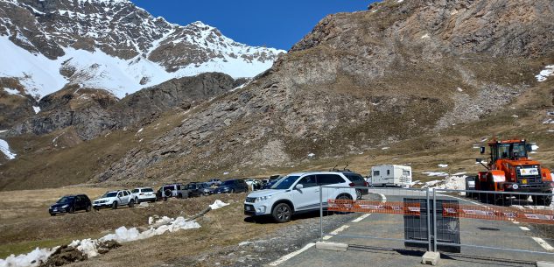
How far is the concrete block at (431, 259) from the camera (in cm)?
914.8
